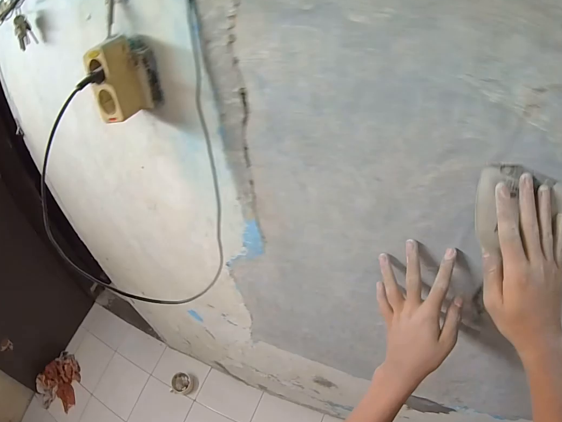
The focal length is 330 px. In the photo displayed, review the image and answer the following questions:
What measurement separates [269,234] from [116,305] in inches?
65.96

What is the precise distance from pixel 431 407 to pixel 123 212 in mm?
958

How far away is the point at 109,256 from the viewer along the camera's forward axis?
1.004m

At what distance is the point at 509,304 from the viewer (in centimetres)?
25.2

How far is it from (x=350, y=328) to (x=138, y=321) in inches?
58.26

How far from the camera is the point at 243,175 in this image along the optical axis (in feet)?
1.460

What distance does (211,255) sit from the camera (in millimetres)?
637

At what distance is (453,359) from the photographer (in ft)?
1.819

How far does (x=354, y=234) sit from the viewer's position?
1.414 feet

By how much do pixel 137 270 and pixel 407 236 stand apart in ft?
2.764

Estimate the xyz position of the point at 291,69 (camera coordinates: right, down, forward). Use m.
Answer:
(0.004, -0.141, 0.311)

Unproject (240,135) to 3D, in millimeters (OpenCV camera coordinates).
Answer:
(-51, -92, 399)

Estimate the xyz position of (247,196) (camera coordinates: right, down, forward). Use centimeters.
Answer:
(-4.7, -2.1, 46.8)

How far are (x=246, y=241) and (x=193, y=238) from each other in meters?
0.138

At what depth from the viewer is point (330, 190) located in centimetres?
39.8

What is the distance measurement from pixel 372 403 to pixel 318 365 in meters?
0.526

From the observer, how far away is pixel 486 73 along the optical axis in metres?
0.220

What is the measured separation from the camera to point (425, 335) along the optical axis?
0.347 metres
